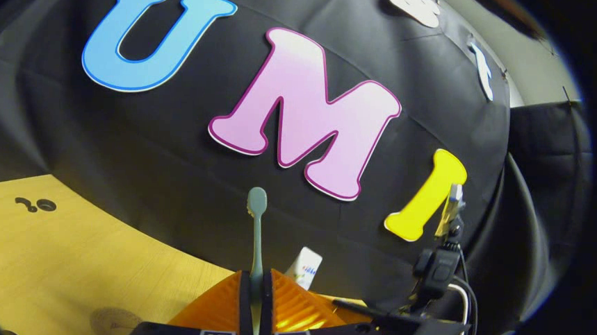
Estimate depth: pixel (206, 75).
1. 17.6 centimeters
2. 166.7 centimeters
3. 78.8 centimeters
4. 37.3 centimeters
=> 4
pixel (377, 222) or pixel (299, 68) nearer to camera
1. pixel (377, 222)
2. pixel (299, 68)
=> 2
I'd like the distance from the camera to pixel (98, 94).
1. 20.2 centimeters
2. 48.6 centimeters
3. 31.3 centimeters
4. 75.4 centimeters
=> 3
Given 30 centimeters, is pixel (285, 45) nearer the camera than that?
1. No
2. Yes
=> 1
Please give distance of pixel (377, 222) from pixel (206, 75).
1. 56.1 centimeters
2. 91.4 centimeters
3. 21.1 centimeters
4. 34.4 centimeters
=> 1
